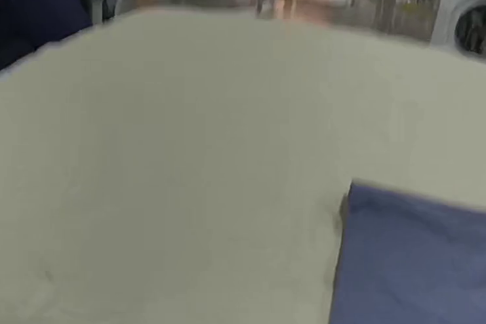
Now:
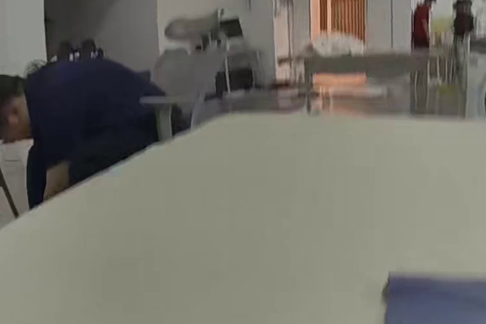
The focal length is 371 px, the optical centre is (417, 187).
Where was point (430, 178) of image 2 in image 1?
[371, 125]
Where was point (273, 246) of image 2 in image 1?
[112, 229]
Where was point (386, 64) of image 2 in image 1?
out of view
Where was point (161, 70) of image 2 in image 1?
out of view
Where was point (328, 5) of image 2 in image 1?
out of view
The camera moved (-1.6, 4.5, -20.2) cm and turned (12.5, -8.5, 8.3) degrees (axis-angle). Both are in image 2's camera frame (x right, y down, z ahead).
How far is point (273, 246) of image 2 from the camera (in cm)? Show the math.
Match in image 1: (112, 229)
Lens distortion: too large to triangulate
Estimated depth ≈ 45.7 cm
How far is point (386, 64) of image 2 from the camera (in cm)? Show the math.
Match in image 1: out of view, so can't triangulate
Estimated depth ≈ 209.3 cm
